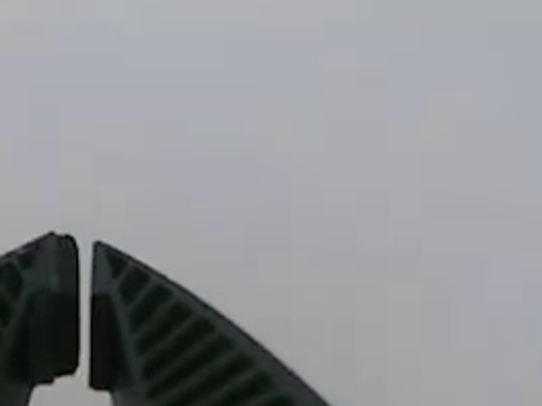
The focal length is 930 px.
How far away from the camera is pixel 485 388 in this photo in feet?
2.079

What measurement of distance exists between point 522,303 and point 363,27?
20.5 cm

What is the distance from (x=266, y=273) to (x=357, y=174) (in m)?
0.082

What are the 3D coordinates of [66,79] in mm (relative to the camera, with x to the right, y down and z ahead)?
(-117, -70, 524)

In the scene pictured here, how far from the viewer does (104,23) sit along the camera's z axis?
51.6cm

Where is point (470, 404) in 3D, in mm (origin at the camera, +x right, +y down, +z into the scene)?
(125, 126, 636)

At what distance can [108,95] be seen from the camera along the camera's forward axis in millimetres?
530

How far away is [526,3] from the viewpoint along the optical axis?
55.3 cm

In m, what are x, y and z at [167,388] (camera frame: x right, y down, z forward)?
(-0.011, 0.020, 0.103)

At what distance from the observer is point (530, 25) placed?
1.831ft

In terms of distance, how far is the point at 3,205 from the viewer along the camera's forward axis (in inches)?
21.43

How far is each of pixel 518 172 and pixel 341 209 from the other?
0.356 ft

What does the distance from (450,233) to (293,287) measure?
0.100 m

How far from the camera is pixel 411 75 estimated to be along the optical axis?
55.6 centimetres

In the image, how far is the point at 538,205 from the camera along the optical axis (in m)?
0.597

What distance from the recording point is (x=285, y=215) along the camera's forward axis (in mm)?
572

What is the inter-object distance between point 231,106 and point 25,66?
0.122m

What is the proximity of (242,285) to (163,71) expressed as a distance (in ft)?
0.468
